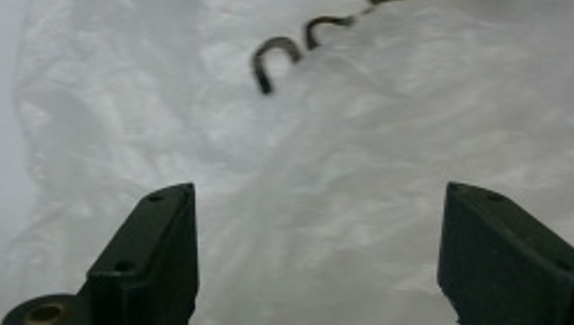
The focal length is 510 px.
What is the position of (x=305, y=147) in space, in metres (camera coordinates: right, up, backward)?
(0.007, 0.006, -0.208)

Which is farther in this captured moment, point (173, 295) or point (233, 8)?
point (233, 8)

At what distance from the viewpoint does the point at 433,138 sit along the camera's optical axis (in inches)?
7.63

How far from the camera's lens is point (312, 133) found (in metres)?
0.210

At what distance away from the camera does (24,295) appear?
210 millimetres

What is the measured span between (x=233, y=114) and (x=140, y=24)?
91 millimetres

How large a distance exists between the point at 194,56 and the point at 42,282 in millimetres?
124

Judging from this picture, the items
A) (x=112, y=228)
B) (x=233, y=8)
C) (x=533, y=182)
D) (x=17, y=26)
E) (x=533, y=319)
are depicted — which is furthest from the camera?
(x=17, y=26)

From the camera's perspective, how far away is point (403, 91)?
0.682 ft

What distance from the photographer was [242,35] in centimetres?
24.7

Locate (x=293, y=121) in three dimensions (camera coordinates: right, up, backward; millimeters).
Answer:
(3, 17, -216)

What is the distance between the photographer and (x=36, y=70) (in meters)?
0.287

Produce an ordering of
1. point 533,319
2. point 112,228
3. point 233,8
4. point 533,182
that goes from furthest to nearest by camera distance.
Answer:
1. point 233,8
2. point 112,228
3. point 533,182
4. point 533,319

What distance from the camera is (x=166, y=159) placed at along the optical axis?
0.735ft

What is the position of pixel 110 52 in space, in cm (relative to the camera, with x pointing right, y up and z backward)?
(-9.5, 5.9, -27.3)

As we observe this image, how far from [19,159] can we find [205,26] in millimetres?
116

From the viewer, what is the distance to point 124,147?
0.236 metres

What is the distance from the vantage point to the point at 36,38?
303 mm

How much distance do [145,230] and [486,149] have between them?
14.1 cm

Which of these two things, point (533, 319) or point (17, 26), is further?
point (17, 26)

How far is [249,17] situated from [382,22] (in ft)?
0.214

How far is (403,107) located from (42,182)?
0.171 meters

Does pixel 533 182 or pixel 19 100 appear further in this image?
pixel 19 100
